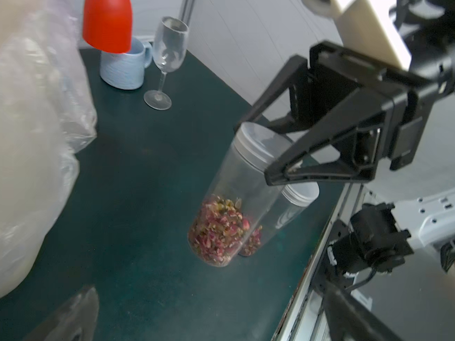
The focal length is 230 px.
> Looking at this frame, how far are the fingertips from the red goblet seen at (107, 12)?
The red goblet seen at (107, 12) is 42.4cm away.
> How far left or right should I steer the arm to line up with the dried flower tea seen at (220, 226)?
0.9cm to the right to line up with the dried flower tea seen at (220, 226).
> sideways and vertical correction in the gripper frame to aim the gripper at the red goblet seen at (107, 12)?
The alignment correction needed for the red goblet seen at (107, 12) in the gripper's frame is 16.3cm to the left and 12.6cm up.
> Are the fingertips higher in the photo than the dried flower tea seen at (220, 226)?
No.
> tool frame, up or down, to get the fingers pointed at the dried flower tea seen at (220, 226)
In the gripper's own frame, the vertical direction toward the dried flower tea seen at (220, 226) is down.
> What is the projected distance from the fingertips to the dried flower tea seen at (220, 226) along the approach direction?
9.9cm forward.
